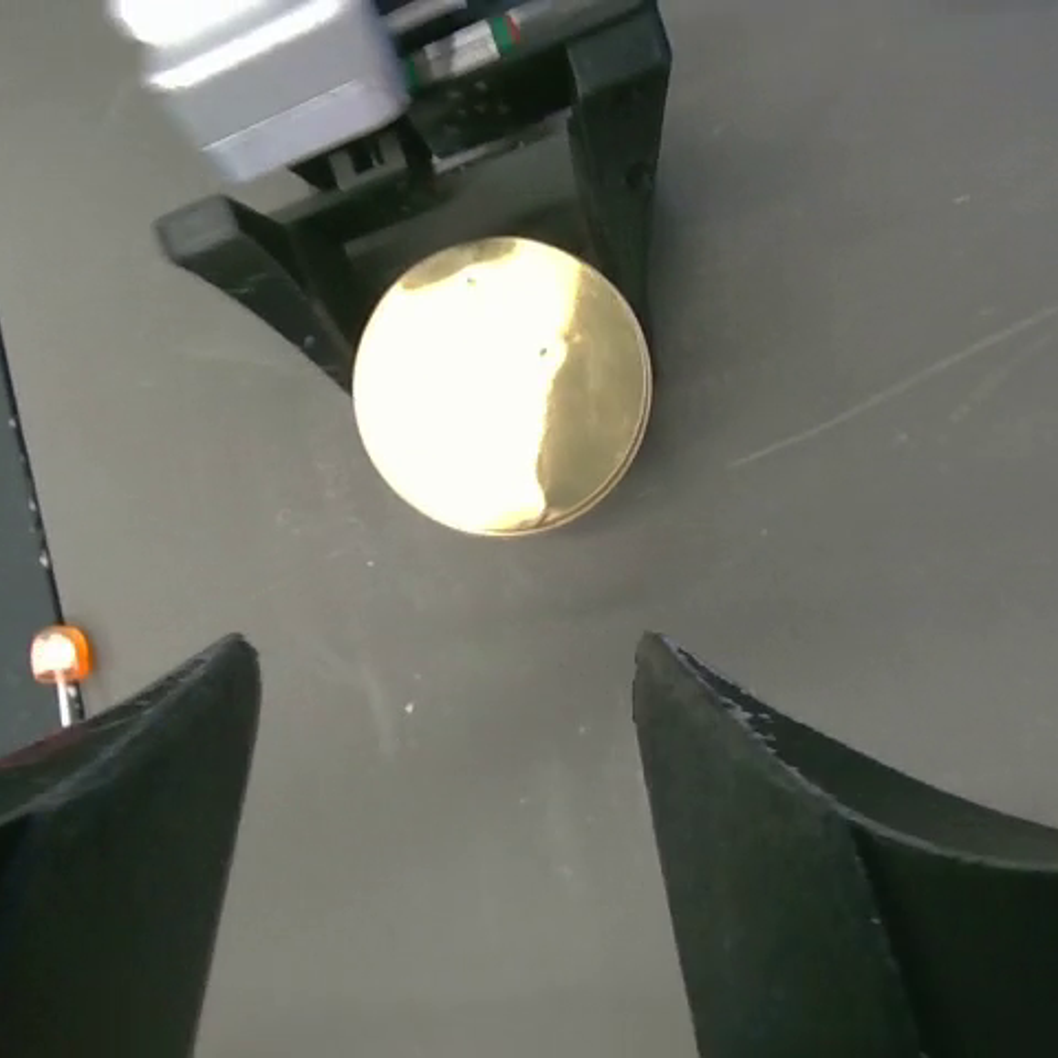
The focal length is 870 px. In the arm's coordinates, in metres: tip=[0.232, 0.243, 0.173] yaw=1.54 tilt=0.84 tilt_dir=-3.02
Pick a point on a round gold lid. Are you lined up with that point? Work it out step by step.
Round gold lid: pixel (503, 380)
Spot straight below the gripper: (526, 573)
Error right in the picture ≈ -0.001 m
Error up in the picture ≈ 0.059 m
Picture right, in the arm's axes = (cos(yaw), sin(yaw)) = (cos(1.54), sin(1.54)) = (0.031, 1.000)
Picture up, in the arm's axes = (-sin(yaw), cos(yaw)) = (-1.000, 0.031)
Move = error right × picture right + error up × picture up = -0.001 × (0.031, 1.000) + 0.059 × (-1.000, 0.031) = (-0.059, 0.001) m
Goal = tip + move = (0.232, 0.243) + (-0.059, 0.001) = (0.173, 0.244) m
Distance to move = √((-0.059)² + 0.001²) = 0.059 m
Lined up (within 0.02 m)? 0.059 ≥ 0.02, so no
